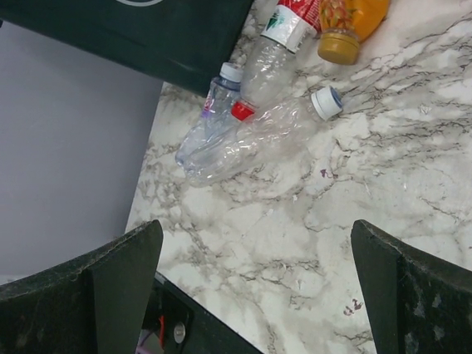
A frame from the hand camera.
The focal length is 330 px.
Q: Imagine a barrier running down the right edge of the frame. Which would be nearer to it sideways, the red cap near [242, 110] or the gold cap near [337, 47]?
A: the gold cap
Q: A cursor meant for the gold cap near [337, 47] was placed on the red cap near [242, 110] by mistake. Which direction, as seen in this photo, corrects it: right or left?
A: right
Q: Is 'go right' good advice for getting the gripper to the small orange bottle near [352, 12], judging by the camera view?
A: yes
